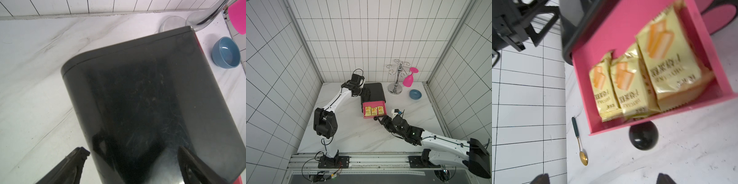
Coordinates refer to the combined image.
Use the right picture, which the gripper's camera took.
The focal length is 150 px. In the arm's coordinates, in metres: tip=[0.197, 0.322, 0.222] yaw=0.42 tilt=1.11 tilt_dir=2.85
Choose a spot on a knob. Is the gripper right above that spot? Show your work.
Knob: at (643, 135)
Going straight down, the gripper lands at: (729, 152)
Offset right in the image ≈ -0.024 m
Offset up in the image ≈ 0.024 m
Image right, in the arm's axes = (cos(yaw), sin(yaw)) = (cos(0.42), sin(0.42)) = (0.913, 0.408)
Image up, in the arm's axes = (-sin(yaw), cos(yaw)) = (-0.408, 0.913)
Move = offset right * image right + offset up * image up = -0.024 * (0.913, 0.408) + 0.024 * (-0.408, 0.913) = (-0.032, 0.012) m
Goal = tip + move = (0.197, 0.322) + (-0.032, 0.012) = (0.165, 0.334) m
Distance to move = sqrt((-0.032)^2 + 0.012^2) = 0.034 m
Lined up (within 0.02 m)? 0.034 >= 0.02, so no
